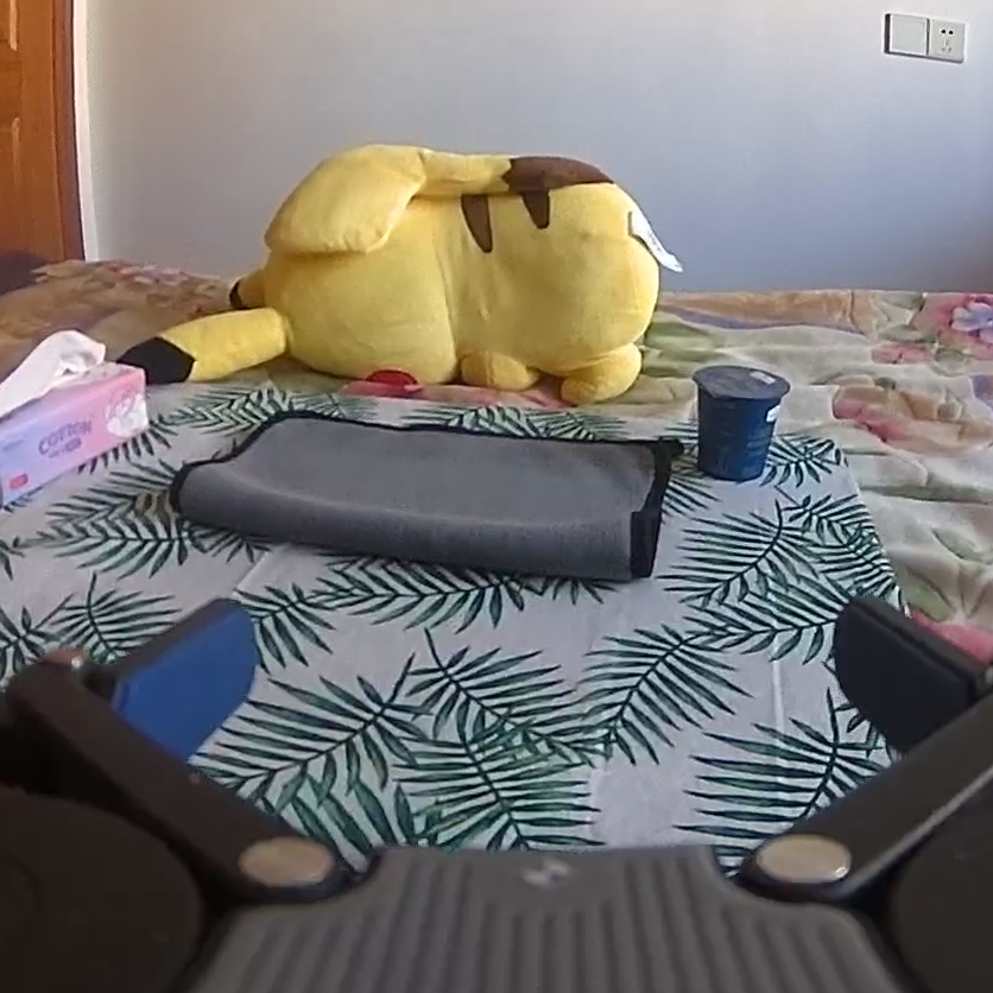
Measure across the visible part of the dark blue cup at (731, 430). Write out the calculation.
Actual size ~ 7.9 cm
Opposite edges: (722, 479), (743, 367)
Size in the image = sqrt((743 - 722)**2 + (479 - 367)**2) = 114 px
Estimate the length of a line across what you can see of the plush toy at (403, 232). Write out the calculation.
Actual size ~ 21.2 cm
Opposite edges: (397, 369), (408, 146)
Size in the image = sqrt((408 - 397)**2 + (369 - 146)**2) = 223 px
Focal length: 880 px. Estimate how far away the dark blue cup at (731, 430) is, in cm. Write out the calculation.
Depth = focal length * actual size / size in the image = 880 * 7.9 / 114 = 61.0 cm
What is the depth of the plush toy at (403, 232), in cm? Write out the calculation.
Depth = focal length * actual size / size in the image = 880 * 21.2 / 223 = 83.7 cm
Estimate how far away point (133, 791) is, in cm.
6.2
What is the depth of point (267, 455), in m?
0.573
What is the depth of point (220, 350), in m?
0.753
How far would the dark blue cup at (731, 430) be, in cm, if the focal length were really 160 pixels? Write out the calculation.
Depth = focal length * actual size / size in the image = 160 * 7.9 / 114 = 11.1 cm
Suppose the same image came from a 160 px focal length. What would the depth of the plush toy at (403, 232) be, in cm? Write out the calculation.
Depth = focal length * actual size / size in the image = 160 * 21.2 / 223 = 15.2 cm
